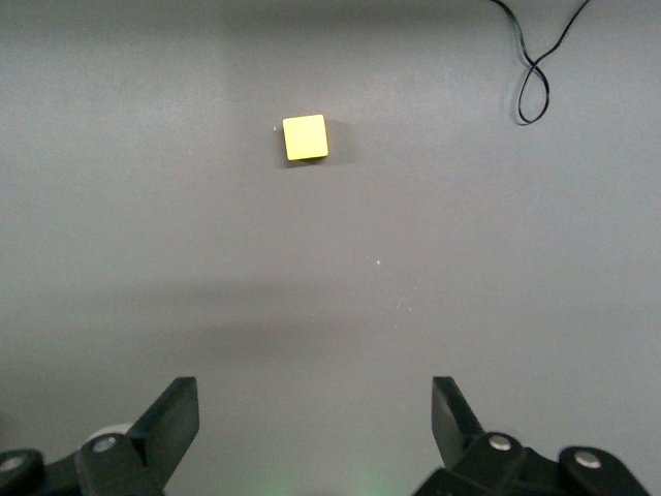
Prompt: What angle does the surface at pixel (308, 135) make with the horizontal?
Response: 3 degrees.

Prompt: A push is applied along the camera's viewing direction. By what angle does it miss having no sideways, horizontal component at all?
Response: 12 degrees.

